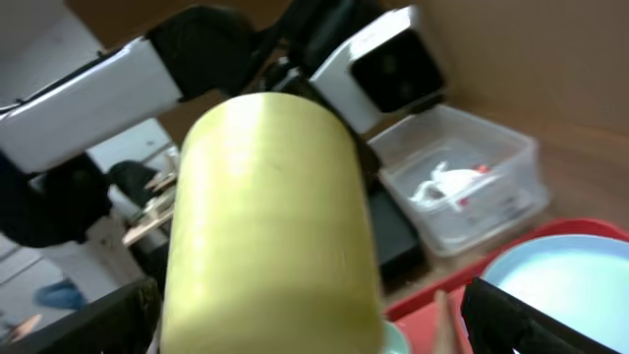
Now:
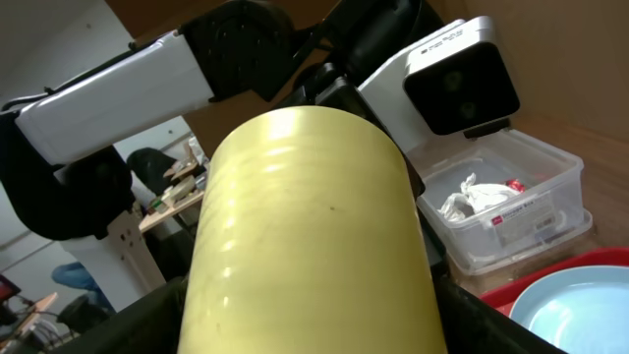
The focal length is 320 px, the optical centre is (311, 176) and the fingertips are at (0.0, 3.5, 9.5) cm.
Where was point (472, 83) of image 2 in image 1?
[404, 64]
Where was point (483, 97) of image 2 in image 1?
[414, 77]
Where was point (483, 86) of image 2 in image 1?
[412, 69]
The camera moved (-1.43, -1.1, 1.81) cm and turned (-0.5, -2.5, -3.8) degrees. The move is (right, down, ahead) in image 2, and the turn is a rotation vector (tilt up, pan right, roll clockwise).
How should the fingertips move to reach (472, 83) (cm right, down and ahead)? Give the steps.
Same point in image 1: (404, 64)
Lens distortion: small
With the camera's turn undone = (404, 64) rotated by (0.5, 2.5, 3.8) degrees = (427, 66)
Parallax in x = 427 − 472 = -45 px
Pixels from centre = 427 − 311 = 116 px
Depth = (focal length × move right − pixels from centre × move ahead) / parallax = (320 × (-1.43) − 116 × 1.81) / (-45) = (-457.6 − 209.96) / (-45) = -667.56 / (-45) = 14.8 cm
Right of the camera = (x − centre x) × depth / focal length = (472 − 311) × 14.8 / 320 = 7.4 cm
Down from the camera = (y − centre y) × depth / focal length = (83 − 176) × 14.8 / 320 = -4.3 cm
From the fingertips = (right, down, depth) − fingertips = (7.4, -4.3, 14.8) − (0.0, 3.5, 9.5) = (7.4, -7.8, 5.3) cm
Between the fingers? no
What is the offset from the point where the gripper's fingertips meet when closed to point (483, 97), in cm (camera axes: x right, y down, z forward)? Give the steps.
Same point in image 1: (414, 77)
Lens distortion: small
With the camera's turn undone = (414, 77) rotated by (0.5, 2.5, 3.8) degrees = (437, 80)
Parallax in x = 437 − 483 = -46 px
Pixels from centre = 437 − 311 = 126 px
Depth = (focal length × move right − pixels from centre × move ahead) / parallax = (320 × (-1.43) − 126 × 1.81) / (-46) = (-457.6 − 228.06) / (-46) = -685.66 / (-46) = 14.9 cm
Right of the camera = (x − centre x) × depth / focal length = (483 − 311) × 14.9 / 320 = 8.0 cm
Down from the camera = (y − centre y) × depth / focal length = (97 − 176) × 14.9 / 320 = -3.7 cm
From the fingertips = (right, down, depth) − fingertips = (8.0, -3.7, 14.9) − (0.0, 3.5, 9.5) = (8.0, -7.2, 5.4) cm
Between the fingers? no
